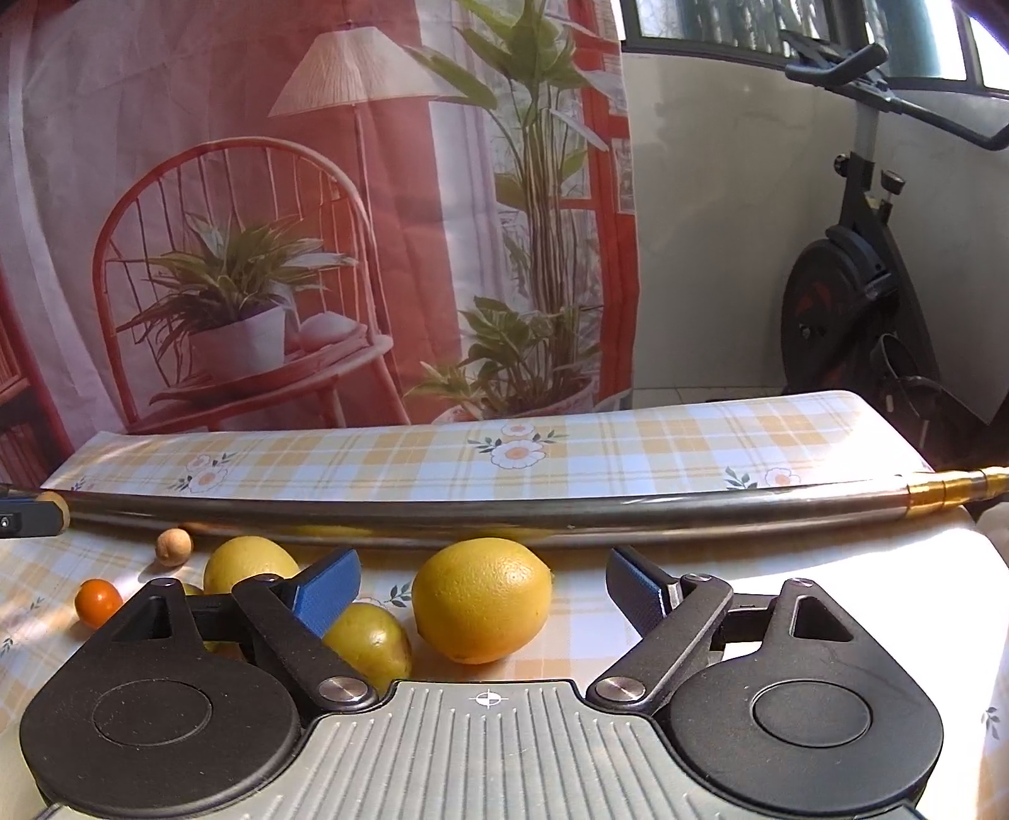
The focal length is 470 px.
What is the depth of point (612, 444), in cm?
33.6
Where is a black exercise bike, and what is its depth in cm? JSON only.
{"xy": [852, 323], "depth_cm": 70.5}
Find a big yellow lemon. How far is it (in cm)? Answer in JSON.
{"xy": [246, 556], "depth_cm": 20.5}
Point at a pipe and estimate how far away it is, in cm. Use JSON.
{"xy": [688, 516], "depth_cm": 22.8}
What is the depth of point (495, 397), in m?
0.827
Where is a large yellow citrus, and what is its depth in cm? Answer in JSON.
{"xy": [481, 593], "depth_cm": 18.0}
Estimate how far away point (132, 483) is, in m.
0.371
